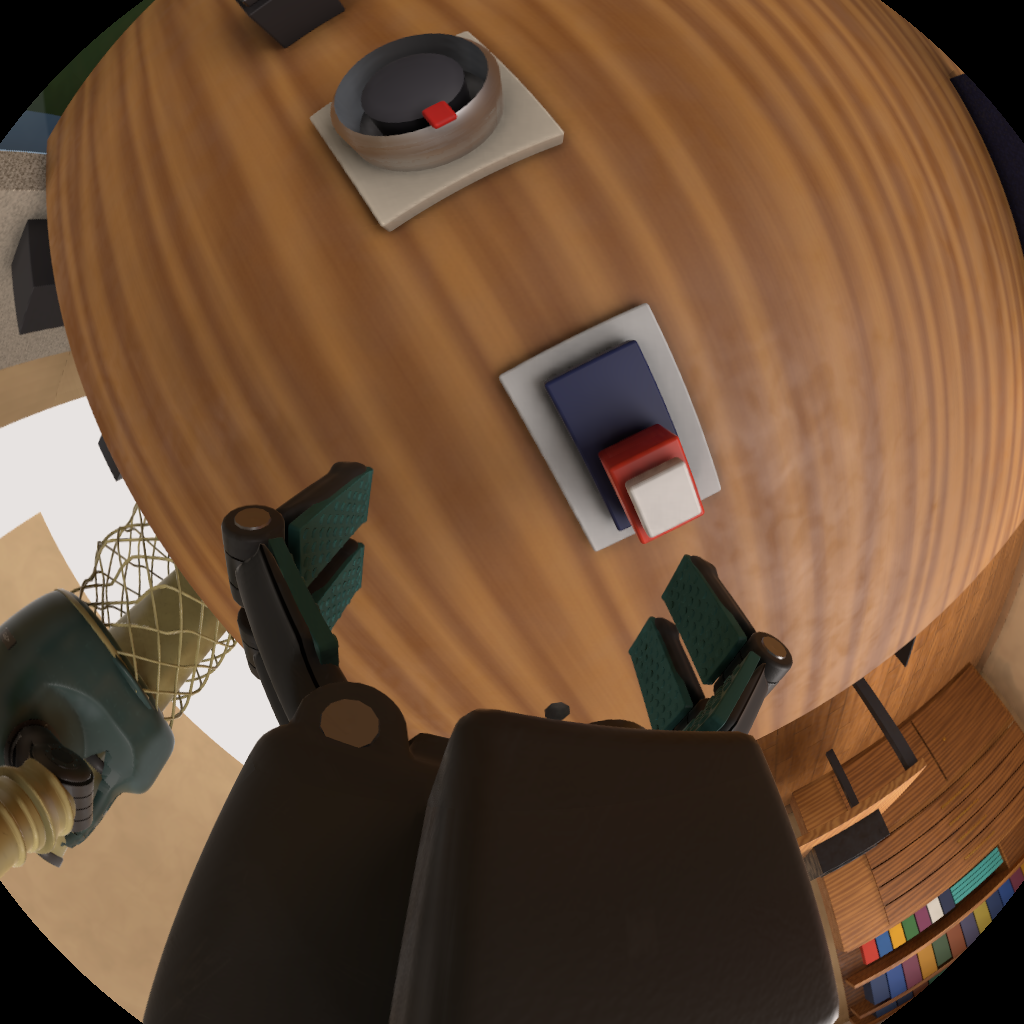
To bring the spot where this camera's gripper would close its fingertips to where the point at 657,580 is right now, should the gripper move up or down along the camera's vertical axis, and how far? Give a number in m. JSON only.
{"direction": "down", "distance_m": 0.025}

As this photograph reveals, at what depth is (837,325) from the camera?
16.4cm

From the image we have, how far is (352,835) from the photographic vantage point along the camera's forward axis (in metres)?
0.027

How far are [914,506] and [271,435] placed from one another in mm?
535

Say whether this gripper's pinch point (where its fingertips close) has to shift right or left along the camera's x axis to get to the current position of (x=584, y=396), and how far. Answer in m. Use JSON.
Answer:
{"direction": "right", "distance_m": 0.034}

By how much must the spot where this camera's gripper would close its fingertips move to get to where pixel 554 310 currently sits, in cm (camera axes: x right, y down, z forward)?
(2.1, -12.8, 4.6)

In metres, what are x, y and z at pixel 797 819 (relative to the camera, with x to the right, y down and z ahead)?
(2.718, 2.927, 2.016)

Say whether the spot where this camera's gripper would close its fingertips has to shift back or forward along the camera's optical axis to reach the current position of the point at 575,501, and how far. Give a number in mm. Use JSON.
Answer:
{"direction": "forward", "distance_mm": 82}

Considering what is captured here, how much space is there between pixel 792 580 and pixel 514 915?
0.324 metres

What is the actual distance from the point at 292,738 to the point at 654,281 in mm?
228

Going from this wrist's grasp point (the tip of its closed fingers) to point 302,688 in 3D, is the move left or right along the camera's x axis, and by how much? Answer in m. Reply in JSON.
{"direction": "left", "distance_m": 0.035}

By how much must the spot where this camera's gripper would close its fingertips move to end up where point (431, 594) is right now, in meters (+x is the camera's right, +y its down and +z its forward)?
(-0.058, 0.036, 0.124)

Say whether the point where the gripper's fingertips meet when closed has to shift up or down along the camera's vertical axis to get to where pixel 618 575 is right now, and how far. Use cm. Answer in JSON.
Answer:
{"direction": "down", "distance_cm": 2.1}

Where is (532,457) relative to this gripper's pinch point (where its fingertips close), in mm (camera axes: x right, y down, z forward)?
(10, -53, 81)

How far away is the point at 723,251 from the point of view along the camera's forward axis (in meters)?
0.157

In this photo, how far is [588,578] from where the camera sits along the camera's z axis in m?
0.247

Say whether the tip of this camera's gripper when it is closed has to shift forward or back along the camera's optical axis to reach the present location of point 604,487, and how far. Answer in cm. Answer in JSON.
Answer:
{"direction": "forward", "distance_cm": 6.3}

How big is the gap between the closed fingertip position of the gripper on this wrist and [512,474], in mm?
96

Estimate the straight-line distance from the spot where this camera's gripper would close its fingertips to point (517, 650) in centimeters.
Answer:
16.6

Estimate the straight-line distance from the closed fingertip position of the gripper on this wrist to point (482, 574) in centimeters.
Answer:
11.9
